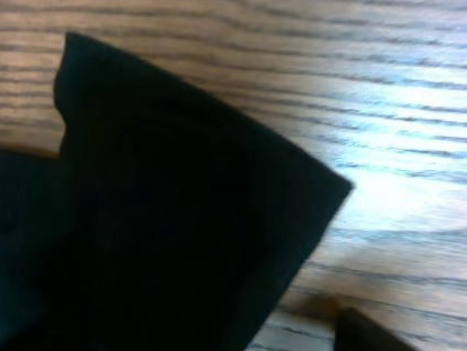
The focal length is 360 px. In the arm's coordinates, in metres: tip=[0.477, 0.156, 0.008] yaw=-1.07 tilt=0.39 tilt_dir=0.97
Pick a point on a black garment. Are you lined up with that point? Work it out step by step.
Black garment: at (120, 251)
Going straight down, the gripper lands at: (209, 317)
Error right in the picture ≈ -0.025 m
Error up in the picture ≈ 0.017 m
Picture right, in the arm's axes = (cos(yaw), sin(yaw)) = (cos(-1.07), sin(-1.07)) = (0.480, -0.877)
Picture up, in the arm's axes = (-sin(yaw), cos(yaw)) = (0.877, 0.480)
Move = error right × picture right + error up × picture up = -0.025 × (0.480, -0.877) + 0.017 × (0.877, 0.480) = (0.003, 0.030) m
New position = tip + move = (0.477, 0.156) + (0.003, 0.030) = (0.480, 0.186) m
Distance to move = √(0.003² + 0.030²) = 0.030 m
Lined up (within 0.02 m)? 0.030 ≥ 0.02, so no
